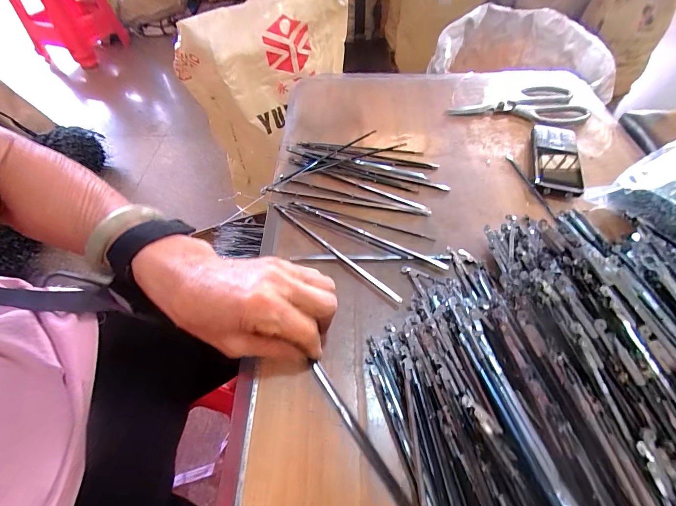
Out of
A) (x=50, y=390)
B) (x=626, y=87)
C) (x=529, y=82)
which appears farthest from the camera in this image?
(x=626, y=87)

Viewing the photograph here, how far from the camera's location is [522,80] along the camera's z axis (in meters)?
0.52

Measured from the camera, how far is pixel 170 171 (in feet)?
4.42

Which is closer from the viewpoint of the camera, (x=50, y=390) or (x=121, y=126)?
(x=50, y=390)

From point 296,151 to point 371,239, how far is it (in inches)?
6.59

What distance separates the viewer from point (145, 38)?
2.05 metres

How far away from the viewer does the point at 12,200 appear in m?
0.26

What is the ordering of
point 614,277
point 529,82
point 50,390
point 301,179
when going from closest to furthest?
point 614,277
point 50,390
point 301,179
point 529,82

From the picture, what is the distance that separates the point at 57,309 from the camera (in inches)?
12.58

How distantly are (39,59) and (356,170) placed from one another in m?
2.47

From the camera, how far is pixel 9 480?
0.21 m

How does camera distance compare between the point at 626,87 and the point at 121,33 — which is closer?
the point at 626,87

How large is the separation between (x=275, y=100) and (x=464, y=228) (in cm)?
58.4

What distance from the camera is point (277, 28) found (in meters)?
0.66

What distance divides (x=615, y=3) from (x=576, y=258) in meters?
1.76

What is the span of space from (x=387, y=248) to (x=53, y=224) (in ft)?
0.96

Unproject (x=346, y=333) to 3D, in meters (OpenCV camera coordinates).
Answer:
(0.007, 0.073, 0.290)

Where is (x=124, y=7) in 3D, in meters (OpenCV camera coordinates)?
(-1.302, -1.503, 1.969)

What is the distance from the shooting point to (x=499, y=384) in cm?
20.8

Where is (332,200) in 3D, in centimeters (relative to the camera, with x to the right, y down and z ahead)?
(-0.7, -6.1, 37.6)

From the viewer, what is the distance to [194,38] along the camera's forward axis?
60.8 cm

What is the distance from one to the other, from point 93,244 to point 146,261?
4.7cm

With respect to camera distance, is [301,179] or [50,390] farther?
[301,179]
